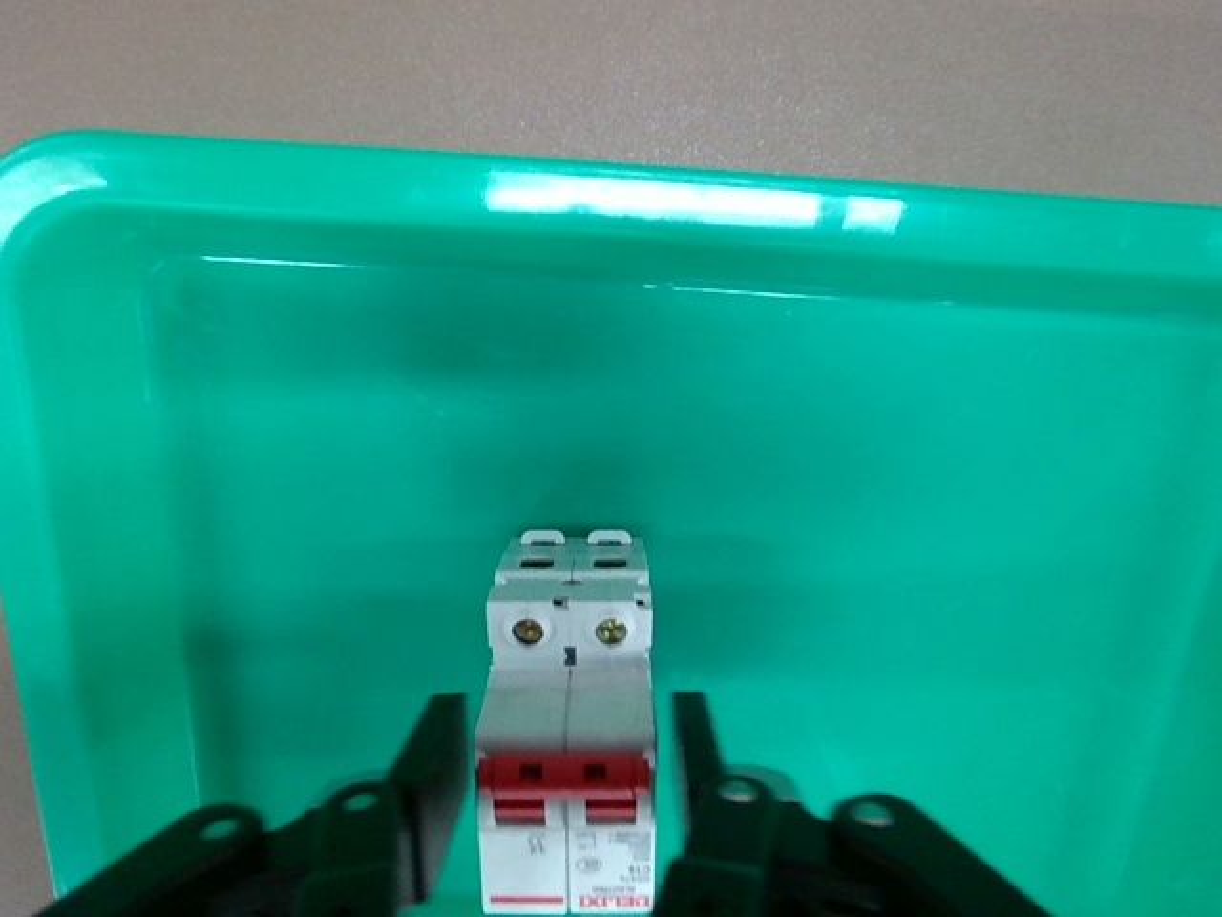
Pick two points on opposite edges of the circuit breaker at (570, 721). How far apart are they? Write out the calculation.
Actual size ≈ 3.4 cm
Endpoints: (480, 721), (653, 721)
Size in pixels = 653 - 480 = 173 px
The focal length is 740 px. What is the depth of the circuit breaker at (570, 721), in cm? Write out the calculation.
Distance = focal length * actual size / size in pixels = 740 * 3.4 / 173 = 14.5 cm
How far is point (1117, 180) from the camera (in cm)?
17.3
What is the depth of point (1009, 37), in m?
0.165
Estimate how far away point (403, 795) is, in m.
0.120
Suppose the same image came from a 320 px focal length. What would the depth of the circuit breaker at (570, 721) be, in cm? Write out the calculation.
Distance = focal length * actual size / size in pixels = 320 * 3.4 / 173 = 6.3 cm
